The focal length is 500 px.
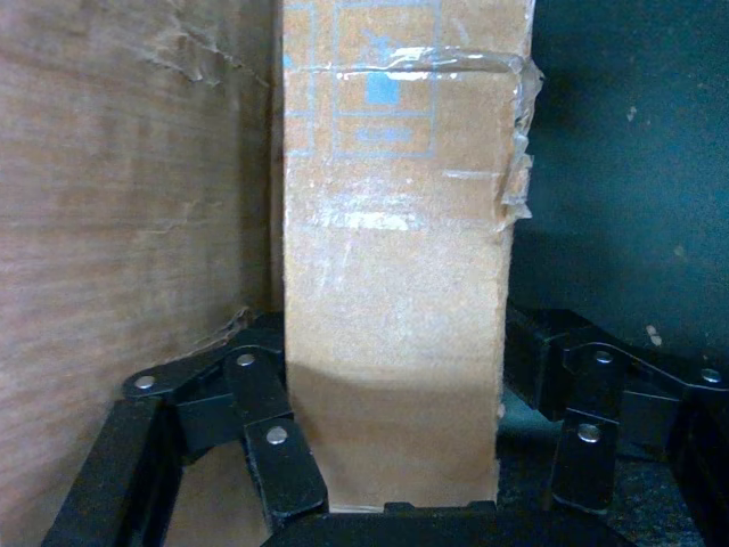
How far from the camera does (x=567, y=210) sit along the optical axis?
204mm

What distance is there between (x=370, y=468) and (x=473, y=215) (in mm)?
67

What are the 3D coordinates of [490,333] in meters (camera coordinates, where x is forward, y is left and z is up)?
(0.116, -0.030, -0.014)

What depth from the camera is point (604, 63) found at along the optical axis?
0.622 ft

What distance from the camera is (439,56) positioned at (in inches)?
4.28

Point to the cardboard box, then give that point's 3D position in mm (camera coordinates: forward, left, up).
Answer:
(396,284), at (117, -8, -3)

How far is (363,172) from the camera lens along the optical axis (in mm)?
115

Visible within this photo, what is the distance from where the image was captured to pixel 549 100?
7.79 inches

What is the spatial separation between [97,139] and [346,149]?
0.05m

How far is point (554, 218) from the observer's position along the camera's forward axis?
0.678 feet

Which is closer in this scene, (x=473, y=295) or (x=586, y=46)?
(x=473, y=295)

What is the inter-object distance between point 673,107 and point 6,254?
21.5cm

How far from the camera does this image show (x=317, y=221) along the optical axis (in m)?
0.12

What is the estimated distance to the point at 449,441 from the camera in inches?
4.75

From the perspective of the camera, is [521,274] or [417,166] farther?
[521,274]

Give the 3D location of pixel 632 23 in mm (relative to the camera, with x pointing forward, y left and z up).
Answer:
(184, -102, 95)

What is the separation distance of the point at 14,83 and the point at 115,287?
0.146ft
